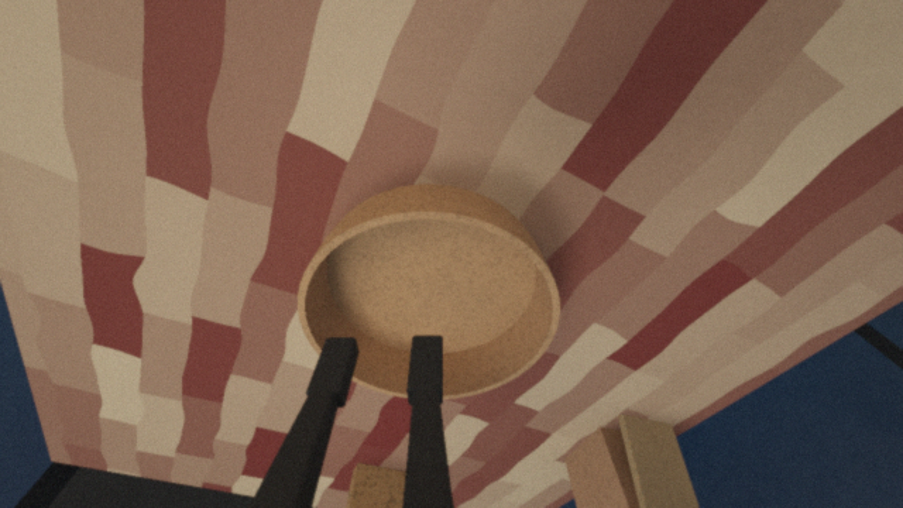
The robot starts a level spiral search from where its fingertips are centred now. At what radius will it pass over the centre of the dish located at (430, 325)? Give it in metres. 0.063
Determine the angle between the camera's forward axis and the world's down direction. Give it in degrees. 35
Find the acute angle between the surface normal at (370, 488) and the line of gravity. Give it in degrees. 90
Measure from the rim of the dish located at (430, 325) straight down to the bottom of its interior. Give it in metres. 0.034
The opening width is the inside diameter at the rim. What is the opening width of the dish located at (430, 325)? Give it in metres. 0.139
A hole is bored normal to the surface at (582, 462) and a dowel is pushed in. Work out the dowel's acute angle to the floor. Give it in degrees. 0
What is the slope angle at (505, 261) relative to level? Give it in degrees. 0
